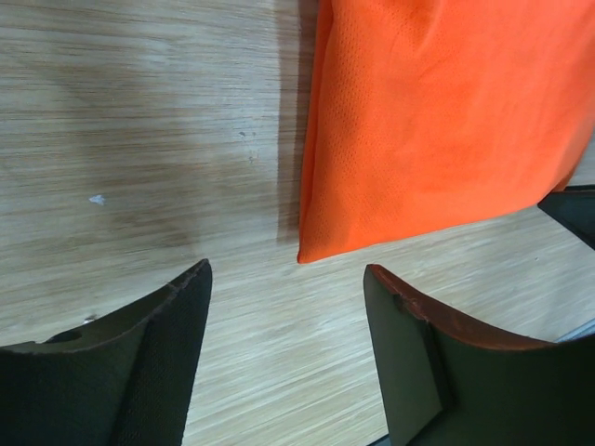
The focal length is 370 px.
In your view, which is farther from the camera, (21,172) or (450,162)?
(450,162)

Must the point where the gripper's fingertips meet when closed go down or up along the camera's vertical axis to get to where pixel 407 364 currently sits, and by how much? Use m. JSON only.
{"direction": "down", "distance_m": 0.018}

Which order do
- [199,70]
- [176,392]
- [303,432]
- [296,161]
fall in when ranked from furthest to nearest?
[303,432], [296,161], [199,70], [176,392]

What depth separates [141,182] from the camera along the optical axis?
0.432 feet

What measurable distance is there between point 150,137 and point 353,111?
74mm

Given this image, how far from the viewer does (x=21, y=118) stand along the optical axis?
10.7 cm

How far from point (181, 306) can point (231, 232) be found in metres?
0.056

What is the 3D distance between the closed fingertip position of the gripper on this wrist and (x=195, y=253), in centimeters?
4.1

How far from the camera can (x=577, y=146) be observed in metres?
0.239

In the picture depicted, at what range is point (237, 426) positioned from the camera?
0.223 meters

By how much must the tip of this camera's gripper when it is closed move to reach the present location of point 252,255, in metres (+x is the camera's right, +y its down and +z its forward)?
(-0.018, -0.004, 0.021)

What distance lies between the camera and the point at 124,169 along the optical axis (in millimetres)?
127

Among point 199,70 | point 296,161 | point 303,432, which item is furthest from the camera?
point 303,432

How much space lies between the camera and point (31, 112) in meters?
0.107

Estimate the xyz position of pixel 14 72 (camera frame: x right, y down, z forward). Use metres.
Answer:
(-0.080, -0.043, 0.101)

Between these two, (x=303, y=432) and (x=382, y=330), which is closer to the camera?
(x=382, y=330)

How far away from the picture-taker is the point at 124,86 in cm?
11.6

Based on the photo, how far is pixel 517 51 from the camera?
173 millimetres

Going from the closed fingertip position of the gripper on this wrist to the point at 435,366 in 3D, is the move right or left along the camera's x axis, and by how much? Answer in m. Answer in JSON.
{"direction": "right", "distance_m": 0.032}

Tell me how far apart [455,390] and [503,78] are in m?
0.165

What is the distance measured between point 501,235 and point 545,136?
0.094 meters

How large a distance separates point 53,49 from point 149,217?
0.199 ft

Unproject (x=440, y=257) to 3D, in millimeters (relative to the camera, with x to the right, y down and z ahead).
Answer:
(98, 23, 253)

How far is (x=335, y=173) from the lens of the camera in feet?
0.485

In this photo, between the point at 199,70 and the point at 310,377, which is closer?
the point at 199,70

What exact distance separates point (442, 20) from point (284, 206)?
0.099 metres

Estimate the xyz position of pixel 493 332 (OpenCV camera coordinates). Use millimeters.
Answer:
(42, 23, 77)
